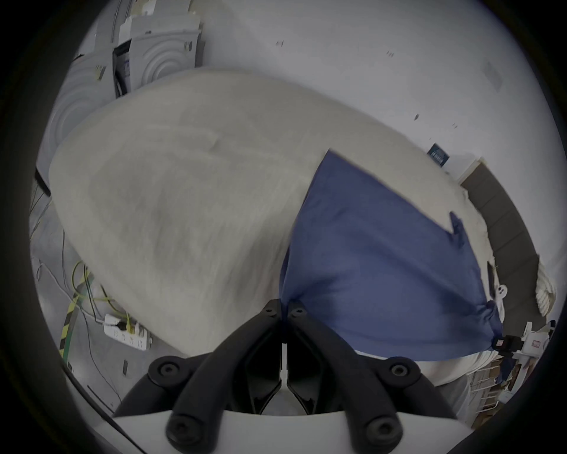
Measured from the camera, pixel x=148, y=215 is 15.9 cm away.
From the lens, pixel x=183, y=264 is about 14.7 cm away.
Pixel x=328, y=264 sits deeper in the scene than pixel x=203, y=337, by 6.8 cm.
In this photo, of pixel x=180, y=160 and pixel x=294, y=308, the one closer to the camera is pixel x=294, y=308.
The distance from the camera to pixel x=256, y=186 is 22.0 cm.
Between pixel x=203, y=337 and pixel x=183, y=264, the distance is 7.3 cm.
